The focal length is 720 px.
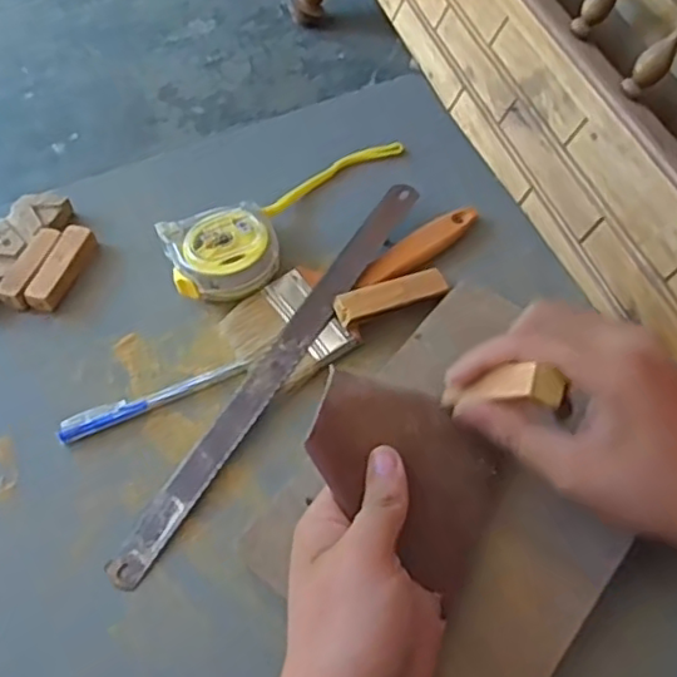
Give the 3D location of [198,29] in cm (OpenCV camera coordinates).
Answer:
(-26.3, -58.1, 135.8)

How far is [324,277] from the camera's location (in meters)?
0.46

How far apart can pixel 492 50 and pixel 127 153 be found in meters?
0.63

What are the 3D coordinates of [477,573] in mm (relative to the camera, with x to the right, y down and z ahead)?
(68, 115, 353)

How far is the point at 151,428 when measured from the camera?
1.409 ft

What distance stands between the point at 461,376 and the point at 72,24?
130.9 centimetres

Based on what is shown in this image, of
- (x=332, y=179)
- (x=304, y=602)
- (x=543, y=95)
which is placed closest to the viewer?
(x=304, y=602)

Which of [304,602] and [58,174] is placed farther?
[58,174]

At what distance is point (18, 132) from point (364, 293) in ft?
3.28

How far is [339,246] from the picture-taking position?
0.49 m

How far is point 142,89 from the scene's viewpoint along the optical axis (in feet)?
4.16

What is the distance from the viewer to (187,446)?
0.42m

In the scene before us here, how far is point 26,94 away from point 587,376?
1.25 m

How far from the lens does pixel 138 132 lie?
1225 mm

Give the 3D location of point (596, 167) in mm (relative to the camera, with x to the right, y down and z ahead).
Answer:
(277, -184, 777)

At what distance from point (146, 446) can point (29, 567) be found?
0.285 ft

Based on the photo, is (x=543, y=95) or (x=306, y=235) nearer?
(x=306, y=235)

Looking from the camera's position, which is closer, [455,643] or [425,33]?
[455,643]

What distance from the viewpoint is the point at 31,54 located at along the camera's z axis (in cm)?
133.6

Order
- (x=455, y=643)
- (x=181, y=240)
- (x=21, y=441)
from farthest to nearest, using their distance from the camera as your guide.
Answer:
(x=181, y=240) → (x=21, y=441) → (x=455, y=643)

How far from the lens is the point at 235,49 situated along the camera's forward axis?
4.384ft

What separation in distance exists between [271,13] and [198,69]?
19.8 centimetres

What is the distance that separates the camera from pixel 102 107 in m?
1.24
